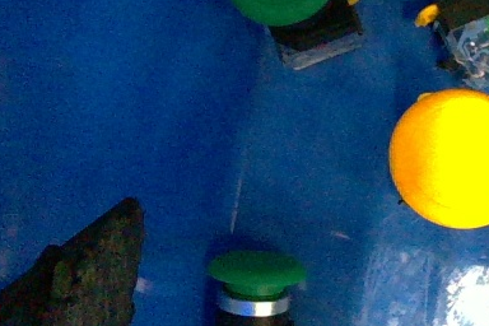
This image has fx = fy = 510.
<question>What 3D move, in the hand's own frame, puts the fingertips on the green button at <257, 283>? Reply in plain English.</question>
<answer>In the end effector's own frame, reaching the green button at <257, 283> takes a move of 2.5 cm left, 7.7 cm down and 4.8 cm forward.</answer>
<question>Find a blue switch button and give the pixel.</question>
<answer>I don't see a blue switch button.</answer>
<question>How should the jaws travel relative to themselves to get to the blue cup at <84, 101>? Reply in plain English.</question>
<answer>I can't spot any blue cup.</answer>
